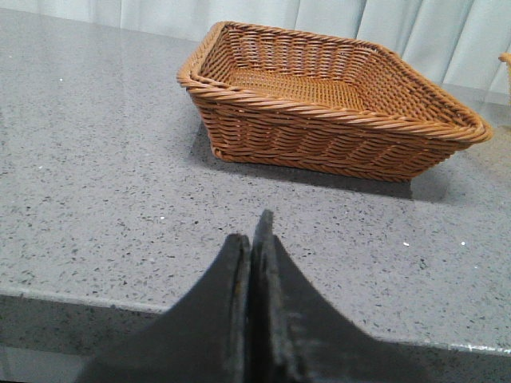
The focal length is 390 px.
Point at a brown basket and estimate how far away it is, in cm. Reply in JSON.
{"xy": [318, 131], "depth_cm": 28.4}
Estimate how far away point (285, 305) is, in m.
0.075
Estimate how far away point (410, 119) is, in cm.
28.3
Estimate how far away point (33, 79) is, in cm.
42.2
